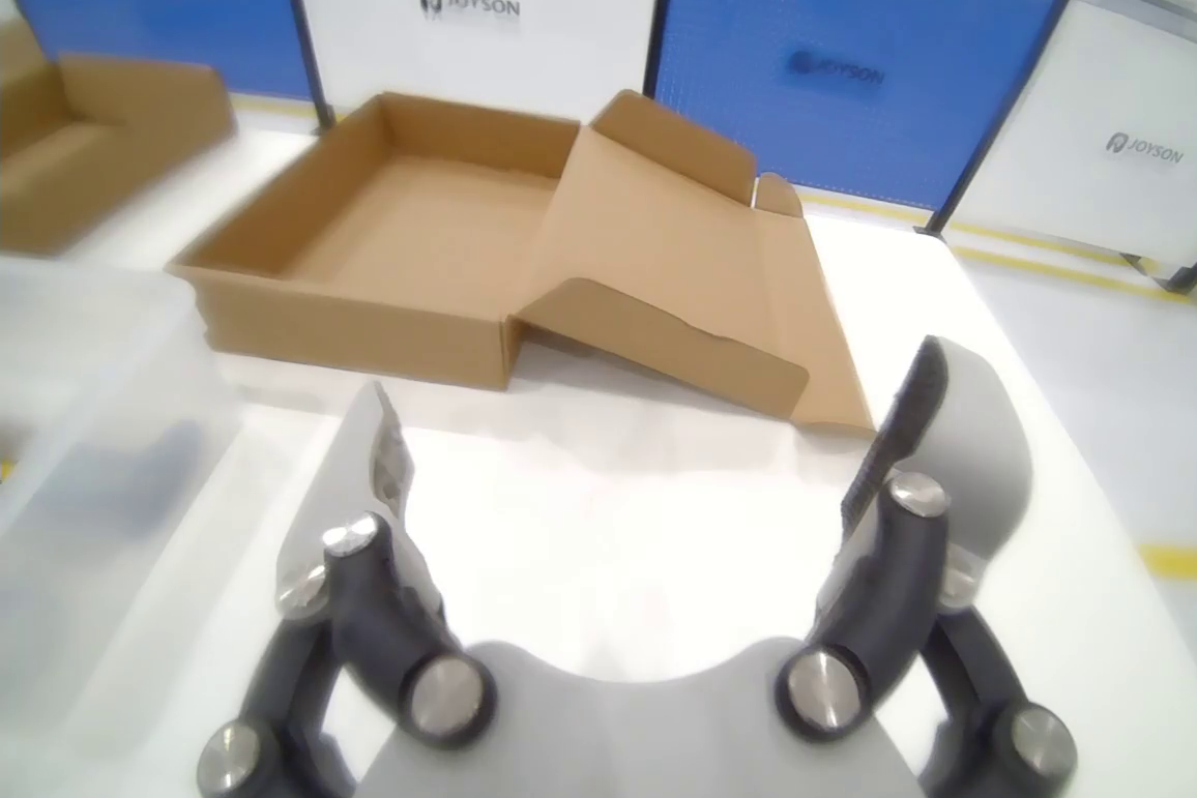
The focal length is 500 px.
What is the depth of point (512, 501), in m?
0.290
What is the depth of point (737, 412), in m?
0.359
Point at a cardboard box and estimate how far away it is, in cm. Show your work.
Position in the image: (426, 231)
Edge pixels: (252, 202), (820, 272)
Size in the image = sqrt((820 - 252)**2 + (272 - 202)**2) = 572 px
True size ~ 48.8 cm
Depth = focal length * true size / size in the image = 500 * 48.8 / 572 = 42.7 cm
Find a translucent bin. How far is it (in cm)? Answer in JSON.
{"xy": [117, 406], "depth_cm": 19.9}
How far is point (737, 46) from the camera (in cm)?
199.1
